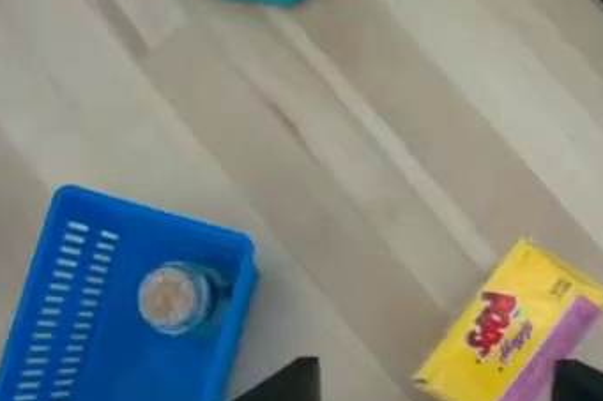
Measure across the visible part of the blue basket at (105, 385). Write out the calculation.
Real span ~ 11.5 cm
Edge pixels: (13, 323), (225, 385)
Span in pixels = sqrt((225 - 13)**2 + (385 - 323)**2) = 221 px
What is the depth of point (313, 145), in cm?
35.1
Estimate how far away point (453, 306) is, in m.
0.34
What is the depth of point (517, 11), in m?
0.34
